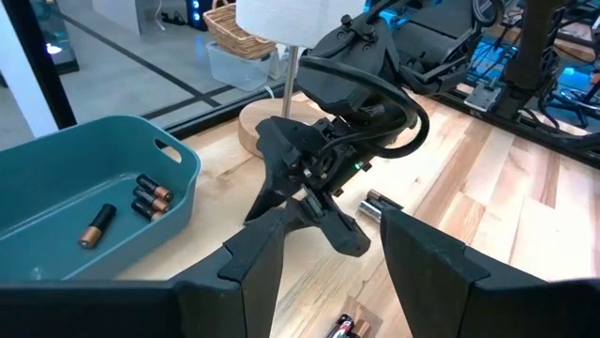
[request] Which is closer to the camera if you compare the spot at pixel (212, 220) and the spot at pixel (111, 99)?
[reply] Closer: the spot at pixel (212, 220)
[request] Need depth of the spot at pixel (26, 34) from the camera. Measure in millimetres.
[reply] Maybe 1111 millimetres.
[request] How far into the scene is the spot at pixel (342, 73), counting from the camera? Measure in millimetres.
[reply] Its depth is about 208 millimetres.
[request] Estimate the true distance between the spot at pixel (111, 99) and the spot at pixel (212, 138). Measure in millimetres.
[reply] I'd say 2019 millimetres.
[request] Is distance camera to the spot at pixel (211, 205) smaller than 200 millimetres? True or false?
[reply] False.
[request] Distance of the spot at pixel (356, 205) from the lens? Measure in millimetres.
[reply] Around 403 millimetres.
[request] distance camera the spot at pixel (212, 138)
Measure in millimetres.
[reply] It's roughly 463 millimetres from the lens.
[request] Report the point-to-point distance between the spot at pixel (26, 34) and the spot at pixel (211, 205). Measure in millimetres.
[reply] About 1298 millimetres.
